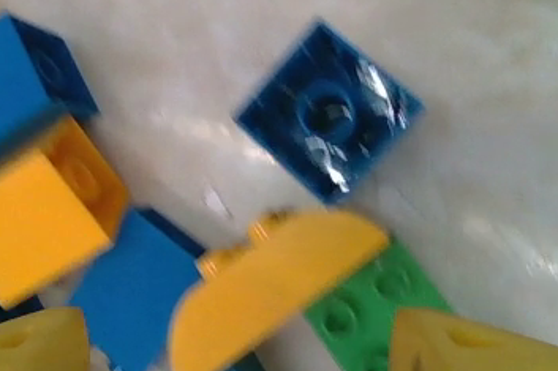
Where the curved yellow lego seen at 296,256 currently is, that's where the long green brick seen at 353,318 should go; what's the move in the camera's left/right, up/down and forward/back directions? -> Left by 1.4 centimeters / up by 1.6 centimeters / back by 0.3 centimeters
gripper needs to avoid the blue brick seen at 328,114 — move left or right? -> Left
Moving the long green brick seen at 353,318 toward the blue brick seen at 328,114: up or down, as seen in the picture? -> Up
fingertips short of the blue brick seen at 328,114 after moving the gripper 4 centimeters forward? -> Yes
